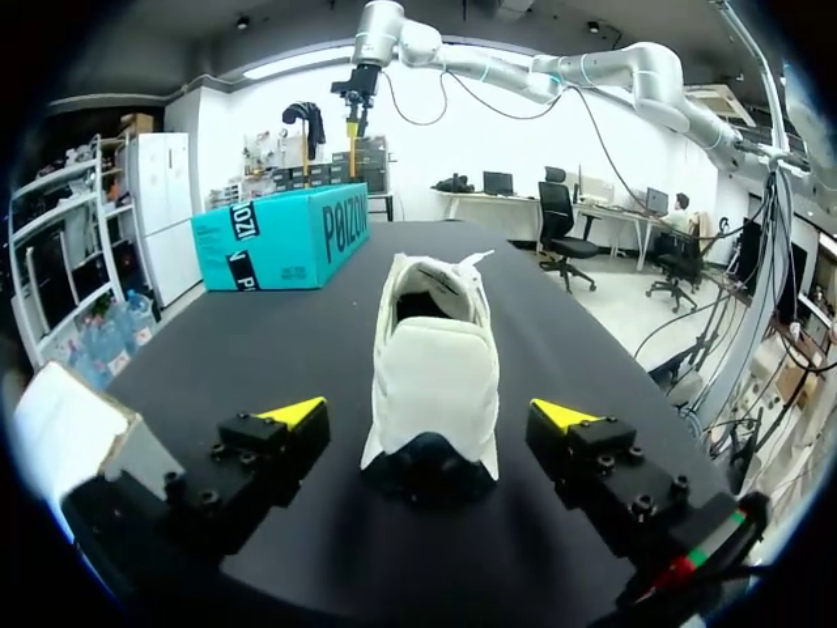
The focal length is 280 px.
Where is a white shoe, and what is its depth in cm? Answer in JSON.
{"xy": [437, 365], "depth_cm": 11.0}
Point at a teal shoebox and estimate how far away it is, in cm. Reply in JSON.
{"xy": [285, 241], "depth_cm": 39.6}
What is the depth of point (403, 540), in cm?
11.8
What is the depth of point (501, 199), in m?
2.556
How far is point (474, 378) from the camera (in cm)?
10.9
